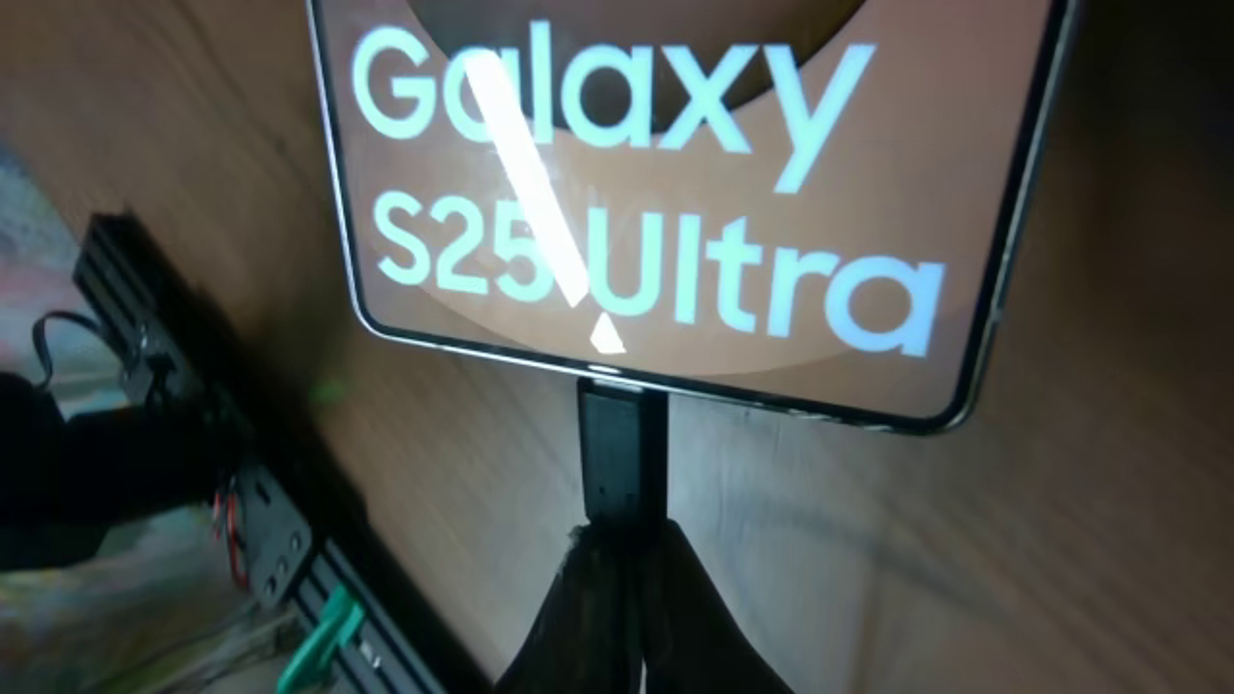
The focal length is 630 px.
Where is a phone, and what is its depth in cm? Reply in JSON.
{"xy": [683, 193], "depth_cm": 6.6}
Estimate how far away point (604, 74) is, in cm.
6.5
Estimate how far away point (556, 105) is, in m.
0.067
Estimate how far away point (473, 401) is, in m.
0.306
